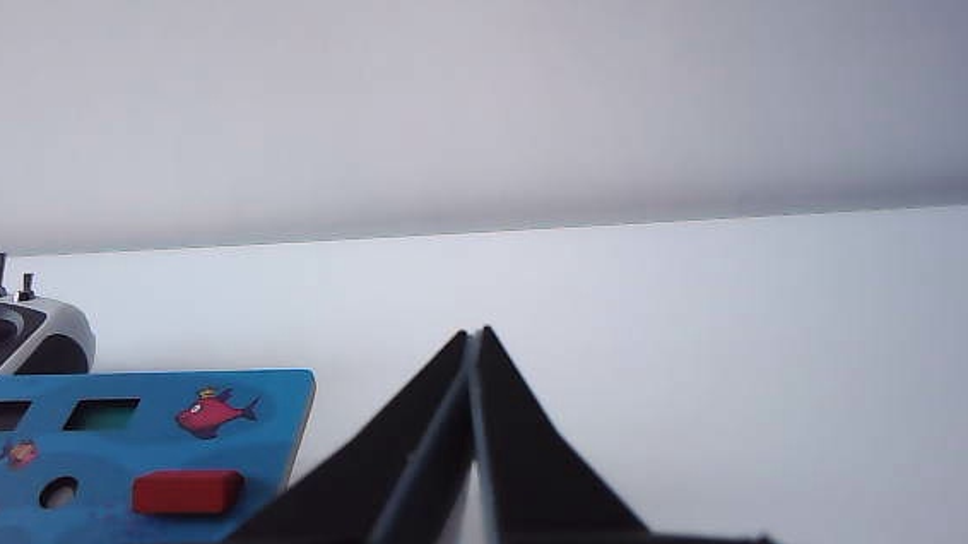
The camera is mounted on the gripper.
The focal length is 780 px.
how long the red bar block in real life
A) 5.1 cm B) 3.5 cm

B)

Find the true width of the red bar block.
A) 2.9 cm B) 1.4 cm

B)

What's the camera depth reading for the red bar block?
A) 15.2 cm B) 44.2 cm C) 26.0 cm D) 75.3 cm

C)

